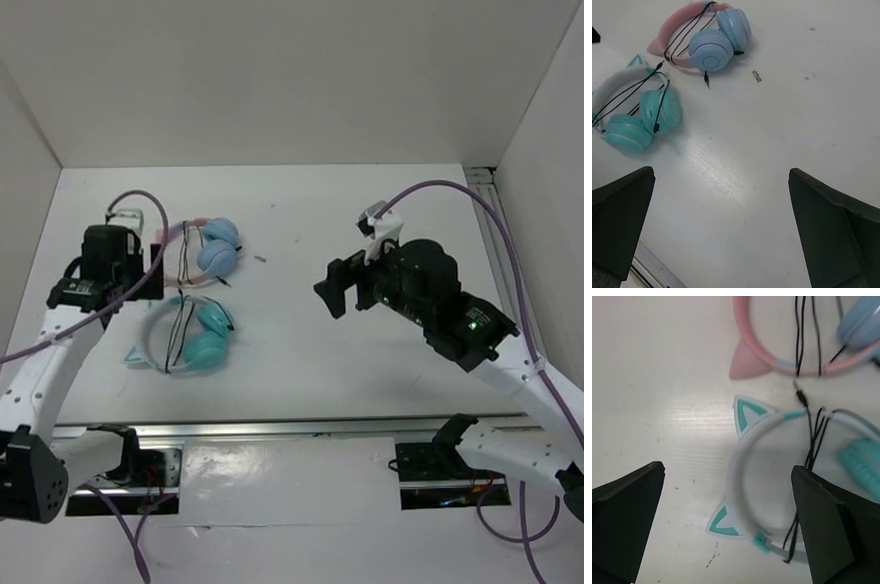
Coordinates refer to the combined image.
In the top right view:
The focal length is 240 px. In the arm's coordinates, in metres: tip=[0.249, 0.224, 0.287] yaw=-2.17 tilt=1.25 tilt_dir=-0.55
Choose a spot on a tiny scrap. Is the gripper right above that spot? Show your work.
Tiny scrap: pixel (756, 76)
Going straight down, the gripper lands at: (750, 212)
Gap right in the image ~ 0.021 m
Gap up in the image ~ 0.271 m
Image right, in the arm's axes = (cos(yaw), sin(yaw)) = (cos(-2.17), sin(-2.17)) = (-0.564, -0.826)
Image up, in the arm's axes = (-sin(yaw), cos(yaw)) = (0.826, -0.564)
Move = gap right * image right + gap up * image up = 0.021 * (-0.564, -0.826) + 0.271 * (0.826, -0.564) = (0.212, -0.170) m
Goal = tip + move = (0.249, 0.224) + (0.212, -0.170) = (0.461, 0.054) m
Length of the move = sqrt(0.212**2 + (-0.170)**2) = 0.272 m
Lined up (within 0.02 m)? 0.272 >= 0.02, so no
